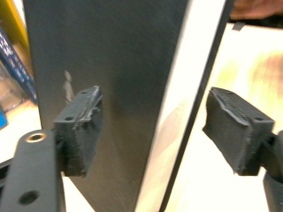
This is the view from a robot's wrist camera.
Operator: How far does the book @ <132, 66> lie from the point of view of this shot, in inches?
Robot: roughly 3.9 in
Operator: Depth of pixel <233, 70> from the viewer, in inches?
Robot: roughly 13.0 in
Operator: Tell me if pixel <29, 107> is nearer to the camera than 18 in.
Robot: yes
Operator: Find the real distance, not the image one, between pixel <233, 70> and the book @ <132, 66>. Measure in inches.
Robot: roughly 11.3 in
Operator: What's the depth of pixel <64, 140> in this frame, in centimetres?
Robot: roughly 7.0 cm
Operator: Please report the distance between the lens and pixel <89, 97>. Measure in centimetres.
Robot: roughly 8.8 cm
